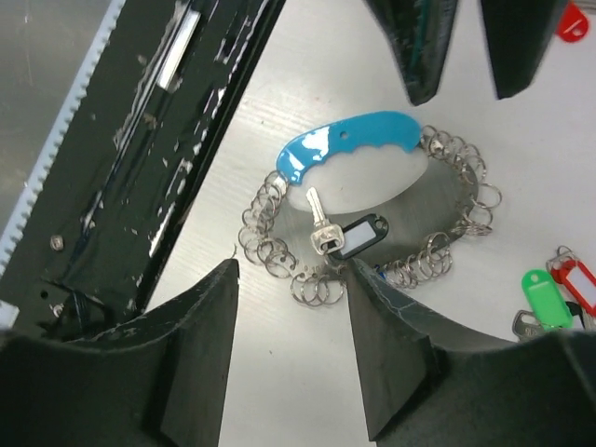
<question>Does the small key at 328,239 appear on the left or right relative to the tool tip?</question>
<answer>Right.</answer>
<question>In which lateral direction, left or right, does the red-tagged key at 574,25 sit relative to the gripper?</question>
<answer>Right.</answer>
<question>how far is the red-tagged key at 574,25 in front of gripper along the direction its pointing
Don't use digits.</question>
<answer>Twenty-one centimetres.</answer>
